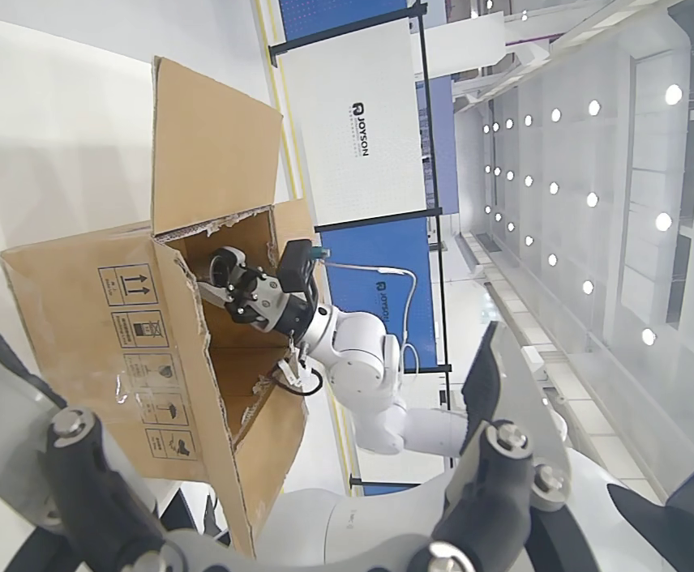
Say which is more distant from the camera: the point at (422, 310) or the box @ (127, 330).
The point at (422, 310)

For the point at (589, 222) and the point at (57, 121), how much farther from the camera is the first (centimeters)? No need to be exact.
582 cm

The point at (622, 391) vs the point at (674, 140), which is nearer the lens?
The point at (674, 140)

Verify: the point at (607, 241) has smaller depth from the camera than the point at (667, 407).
No

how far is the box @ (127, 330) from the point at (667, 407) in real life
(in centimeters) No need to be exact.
649 cm

